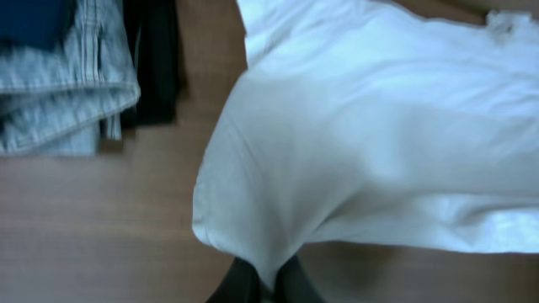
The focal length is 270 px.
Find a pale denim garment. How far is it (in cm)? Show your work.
Location: (68, 87)
Opposite edges: (69, 30), (69, 153)
Size in the image = 153 - 30 = 123 px
True size ~ 10.6 cm
Distance = focal length * true size / size in the image = 270 * 10.6 / 123 = 23.3 cm
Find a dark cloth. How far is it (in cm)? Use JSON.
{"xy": [34, 19], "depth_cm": 19.8}
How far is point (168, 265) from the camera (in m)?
0.306
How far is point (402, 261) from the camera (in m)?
0.397
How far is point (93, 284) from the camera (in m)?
0.285
